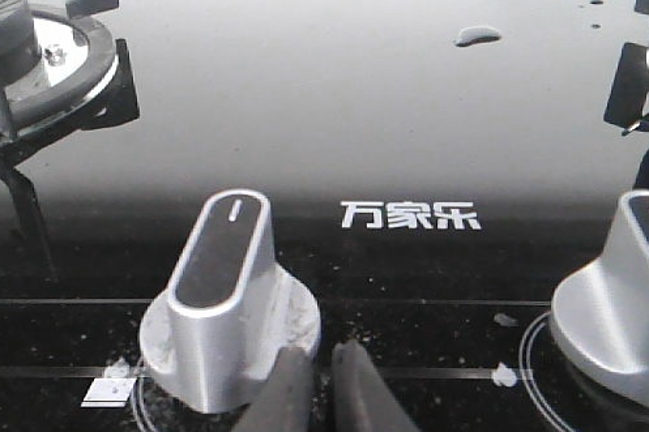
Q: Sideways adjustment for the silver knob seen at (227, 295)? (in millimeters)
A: Best guess: 18 millimeters left.
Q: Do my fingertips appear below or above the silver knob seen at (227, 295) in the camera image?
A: The fingertips appear below the silver knob seen at (227, 295) in the camera image.
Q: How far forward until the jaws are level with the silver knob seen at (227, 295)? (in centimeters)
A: 1.6 centimeters.
